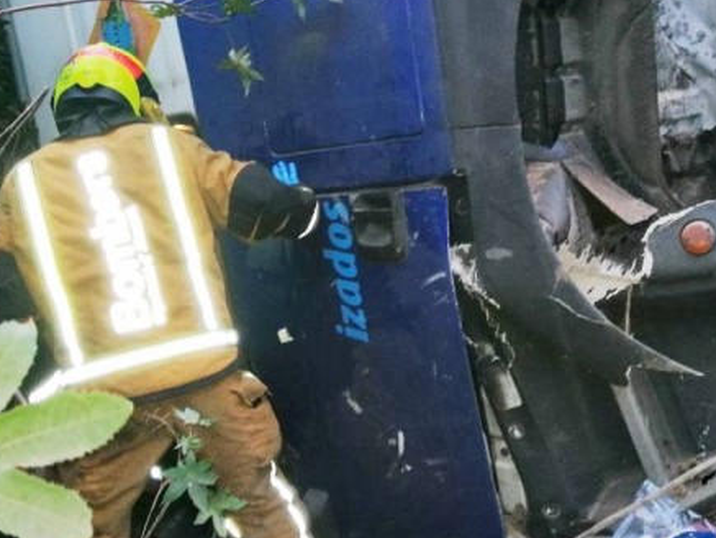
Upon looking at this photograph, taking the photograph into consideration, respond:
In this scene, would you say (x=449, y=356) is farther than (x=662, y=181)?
No

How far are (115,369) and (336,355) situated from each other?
52 centimetres

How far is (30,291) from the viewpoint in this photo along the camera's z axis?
87.5 inches

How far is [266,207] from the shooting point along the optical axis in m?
2.04

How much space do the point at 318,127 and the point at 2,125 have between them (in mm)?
1673

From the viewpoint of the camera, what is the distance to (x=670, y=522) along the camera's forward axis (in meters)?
1.89

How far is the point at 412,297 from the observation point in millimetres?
1996

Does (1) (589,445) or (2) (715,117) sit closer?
(1) (589,445)

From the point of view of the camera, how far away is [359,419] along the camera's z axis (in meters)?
2.21

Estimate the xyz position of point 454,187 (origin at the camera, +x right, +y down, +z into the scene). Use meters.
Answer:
(0.20, -0.17, 1.89)

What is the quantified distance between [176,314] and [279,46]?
0.66m

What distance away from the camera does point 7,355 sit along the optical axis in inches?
34.1

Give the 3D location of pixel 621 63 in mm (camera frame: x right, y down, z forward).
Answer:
(742, -577, 2529)

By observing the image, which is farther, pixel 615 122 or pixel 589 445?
pixel 615 122

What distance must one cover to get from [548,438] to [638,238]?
59 centimetres

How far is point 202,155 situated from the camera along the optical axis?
7.05 feet

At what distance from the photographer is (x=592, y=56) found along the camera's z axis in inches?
100

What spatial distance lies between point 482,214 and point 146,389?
0.87 m

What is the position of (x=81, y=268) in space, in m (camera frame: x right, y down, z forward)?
(-0.65, 0.00, 2.13)

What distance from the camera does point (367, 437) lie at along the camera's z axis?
2208 mm

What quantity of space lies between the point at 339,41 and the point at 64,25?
1.11m
